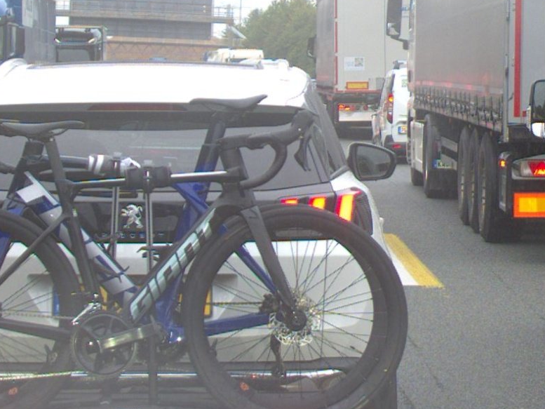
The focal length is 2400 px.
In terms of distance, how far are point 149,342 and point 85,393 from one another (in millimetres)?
260

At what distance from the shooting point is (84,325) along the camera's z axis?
715cm

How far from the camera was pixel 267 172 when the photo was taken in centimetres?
725

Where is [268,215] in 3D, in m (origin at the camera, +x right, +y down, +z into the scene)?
(-0.01, 0.03, 7.24)

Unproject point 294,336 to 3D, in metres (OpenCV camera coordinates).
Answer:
(0.07, 0.40, 7.31)

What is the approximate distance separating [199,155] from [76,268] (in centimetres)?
58

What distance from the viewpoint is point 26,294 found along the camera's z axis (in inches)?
303

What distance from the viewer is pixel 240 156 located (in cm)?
718

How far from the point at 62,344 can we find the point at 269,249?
68 centimetres

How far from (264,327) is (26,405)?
79cm

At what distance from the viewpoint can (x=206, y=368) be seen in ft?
23.5

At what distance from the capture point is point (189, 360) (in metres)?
7.23

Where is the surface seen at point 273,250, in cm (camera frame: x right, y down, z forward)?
(0, 14, 720)

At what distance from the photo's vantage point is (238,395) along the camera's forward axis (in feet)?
23.5

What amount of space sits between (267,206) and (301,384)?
57 centimetres

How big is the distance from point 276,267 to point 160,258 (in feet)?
1.35

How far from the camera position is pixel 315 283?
25.4 ft

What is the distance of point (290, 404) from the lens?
23.3ft
